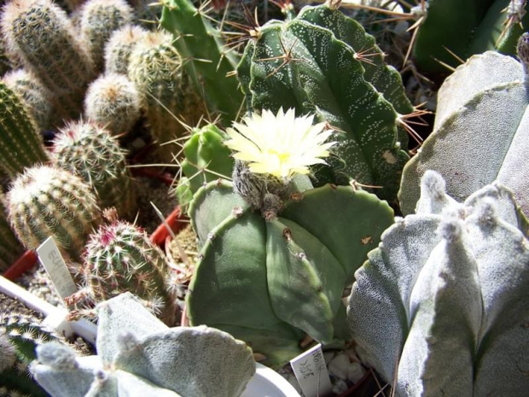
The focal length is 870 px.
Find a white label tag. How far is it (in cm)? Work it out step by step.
Location: (56, 268)
Edge pixels: (44, 241), (69, 295)
Apparent span = √((69 − 44)² + (295 − 241)²) = 60 px
Real span ≈ 2.8 cm
Depth = focal length × real span ÷ apparent span = 870 × 2.8 ÷ 60 = 40.6 cm
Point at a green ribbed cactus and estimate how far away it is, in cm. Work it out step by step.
Location: (163, 90)
Edge pixels: (149, 33), (175, 153)
Apparent span = √((175 − 149)² + (153 − 33)²) = 123 px
Real span ≈ 6.5 cm
Depth = focal length × real span ÷ apparent span = 870 × 6.5 ÷ 123 = 46.0 cm
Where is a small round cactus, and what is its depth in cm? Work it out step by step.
Location: (127, 268)
Edge pixels: (90, 236), (175, 308)
Apparent span = √((175 − 90)² + (308 − 236)²) = 111 px
Real span ≈ 4.9 cm
Depth = focal length × real span ÷ apparent span = 870 × 4.9 ÷ 111 = 38.4 cm
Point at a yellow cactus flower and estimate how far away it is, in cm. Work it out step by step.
Location: (280, 143)
Edge pixels: (226, 141), (335, 143)
Apparent span = √((335 − 226)² + (143 − 141)²) = 109 px
Real span ≈ 4.0 cm
Depth = focal length × real span ÷ apparent span = 870 × 4.0 ÷ 109 = 31.9 cm
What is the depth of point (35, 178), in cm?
42.6
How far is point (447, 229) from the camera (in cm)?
27.1
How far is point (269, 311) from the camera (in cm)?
34.7
